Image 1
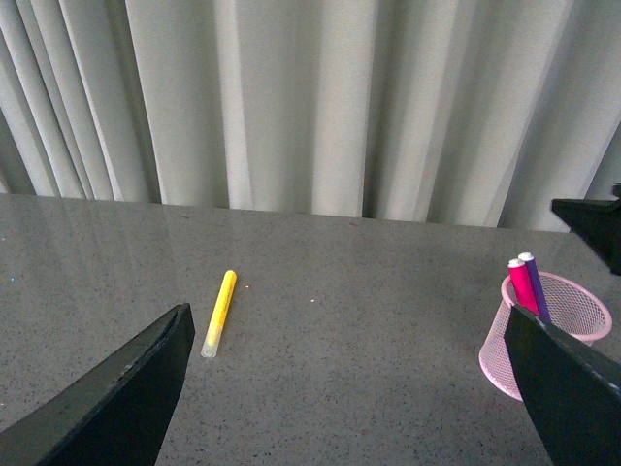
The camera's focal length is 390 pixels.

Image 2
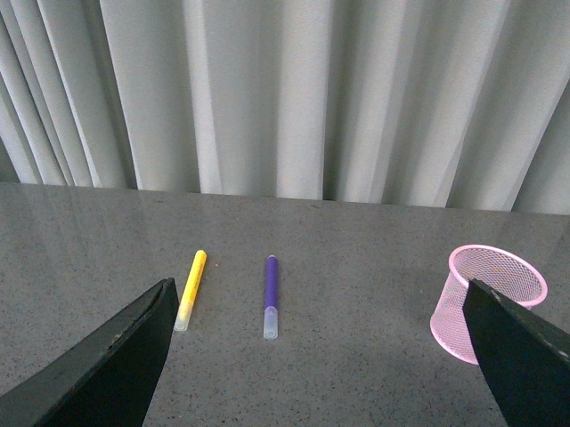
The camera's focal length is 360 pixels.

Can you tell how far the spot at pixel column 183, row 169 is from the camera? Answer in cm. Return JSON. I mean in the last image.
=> {"result_cm": 68.7}
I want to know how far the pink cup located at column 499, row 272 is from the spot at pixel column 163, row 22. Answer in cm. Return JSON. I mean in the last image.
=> {"result_cm": 57.5}
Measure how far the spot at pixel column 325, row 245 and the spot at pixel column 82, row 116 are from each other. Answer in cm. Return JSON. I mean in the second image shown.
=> {"result_cm": 45.5}
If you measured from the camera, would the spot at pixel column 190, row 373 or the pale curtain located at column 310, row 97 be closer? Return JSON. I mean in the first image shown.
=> {"result": "spot at pixel column 190, row 373"}
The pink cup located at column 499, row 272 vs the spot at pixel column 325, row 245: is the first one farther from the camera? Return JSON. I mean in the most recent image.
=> {"result": false}
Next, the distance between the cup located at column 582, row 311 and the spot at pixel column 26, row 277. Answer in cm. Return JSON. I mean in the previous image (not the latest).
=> {"result_cm": 64.2}
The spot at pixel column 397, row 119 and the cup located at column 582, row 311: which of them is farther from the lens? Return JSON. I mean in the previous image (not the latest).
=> {"result": "spot at pixel column 397, row 119"}
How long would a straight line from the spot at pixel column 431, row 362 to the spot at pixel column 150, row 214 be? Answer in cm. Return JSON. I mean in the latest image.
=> {"result_cm": 47.4}
